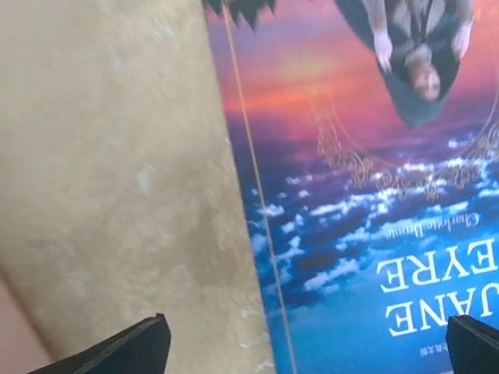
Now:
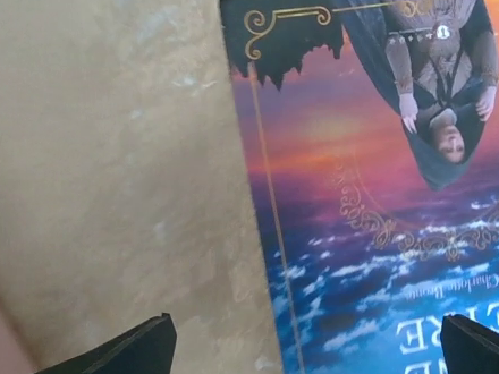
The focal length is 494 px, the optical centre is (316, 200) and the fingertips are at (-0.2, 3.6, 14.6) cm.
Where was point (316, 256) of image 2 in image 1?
[295, 195]
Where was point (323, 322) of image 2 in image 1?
[303, 261]
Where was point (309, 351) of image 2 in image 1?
[289, 291]
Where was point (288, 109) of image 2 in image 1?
[263, 48]
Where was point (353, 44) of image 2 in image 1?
out of view
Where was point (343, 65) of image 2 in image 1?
[316, 3]
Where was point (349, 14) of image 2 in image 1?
out of view
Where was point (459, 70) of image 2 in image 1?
[433, 8]
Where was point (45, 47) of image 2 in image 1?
out of view
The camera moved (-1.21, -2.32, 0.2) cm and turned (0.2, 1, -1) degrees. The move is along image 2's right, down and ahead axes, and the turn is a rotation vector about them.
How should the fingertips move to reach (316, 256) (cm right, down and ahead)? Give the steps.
Same point in image 1: (295, 195)
Lens distortion: small
Corrected for the turn = (295, 195) rotated by (-0.2, -1, 1) degrees = (286, 196)
Shift in y = 196 - 256 = -60 px
Pixels from centre = 196 - 200 = -4 px
Depth = (focal length * move down - pixels from centre * move ahead) / shift = (494 * (-2.32) - (-4) * 0.2) / (-60) = (-1146.08 - (-0.8)) / (-60) = -1145.28 / (-60) = 19.1 cm
Right of the camera = (x - centre x) * depth / focal length = (316 - 316) * 19.1 / 494 = 0.0 cm
Down from the camera = (y - centre y) * depth / focal length = (256 - 200) * 19.1 / 494 = 2.2 cm
Offset = (right, down, depth) - fingertips = (0.0, 2.2, 19.1) - (-0.2, 3.6, 14.6) = (0.2, -1.4, 4.5) cm
Between the fingers? no
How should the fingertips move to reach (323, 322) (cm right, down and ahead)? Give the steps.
Same point in image 1: (303, 261)
Lens distortion: small
Corrected for the turn = (303, 261) rotated by (-0.2, -1, 1) degrees = (293, 262)
Shift in y = 262 - 322 = -60 px
Pixels from centre = 262 - 200 = 62 px
Depth = (focal length * move down - pixels from centre * move ahead) / shift = (494 * (-2.32) - 62 * 0.2) / (-60) = (-1146.08 - 12.4) / (-60) = -1158.48 / (-60) = 19.3 cm
Right of the camera = (x - centre x) * depth / focal length = (323 - 316) * 19.3 / 494 = 0.3 cm
Down from the camera = (y - centre y) * depth / focal length = (322 - 200) * 19.3 / 494 = 4.8 cm
Offset = (right, down, depth) - fingertips = (0.3, 4.8, 19.3) - (-0.2, 3.6, 14.6) = (0.5, 1.2, 4.7) cm
Between the fingers? no
